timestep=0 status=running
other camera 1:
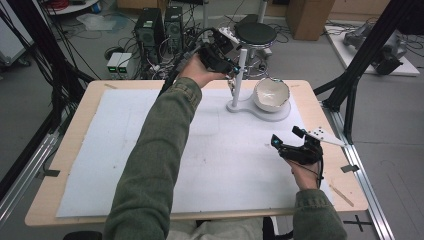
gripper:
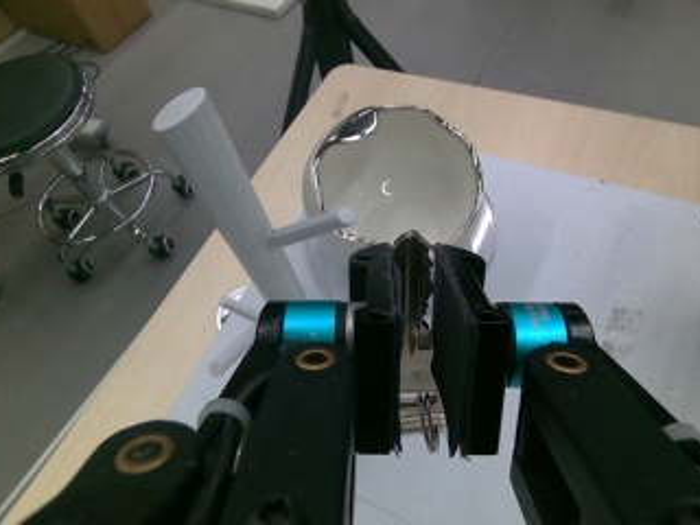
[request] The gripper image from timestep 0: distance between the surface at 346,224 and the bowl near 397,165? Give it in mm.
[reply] ~233 mm
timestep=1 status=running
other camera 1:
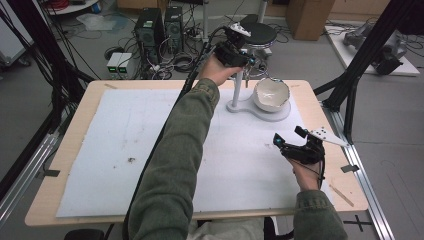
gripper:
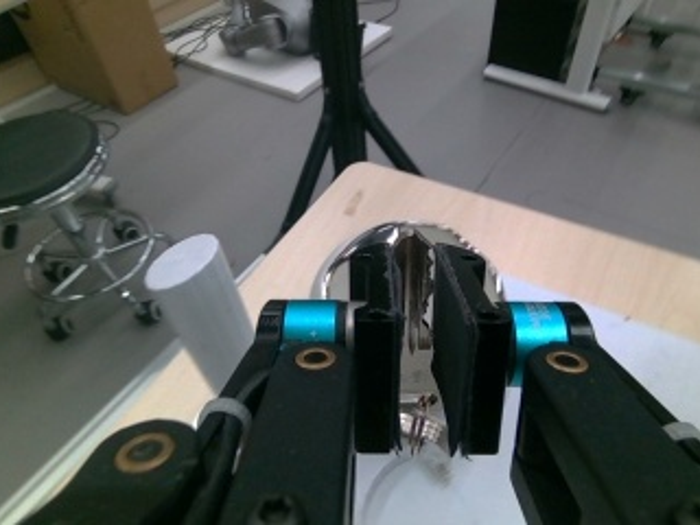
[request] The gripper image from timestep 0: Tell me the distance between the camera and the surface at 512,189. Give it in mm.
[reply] ~432 mm
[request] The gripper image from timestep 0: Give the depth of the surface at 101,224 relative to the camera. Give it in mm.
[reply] ~1317 mm
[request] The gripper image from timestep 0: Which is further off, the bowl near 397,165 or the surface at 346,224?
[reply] the bowl near 397,165
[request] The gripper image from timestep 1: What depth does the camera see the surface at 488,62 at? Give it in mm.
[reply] ~1954 mm
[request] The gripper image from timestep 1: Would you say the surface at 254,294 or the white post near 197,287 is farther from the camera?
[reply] the surface at 254,294
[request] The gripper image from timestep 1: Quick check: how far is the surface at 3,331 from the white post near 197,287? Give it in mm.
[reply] ~1436 mm
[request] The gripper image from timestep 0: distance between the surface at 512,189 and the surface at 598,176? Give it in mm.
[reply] ~90 mm
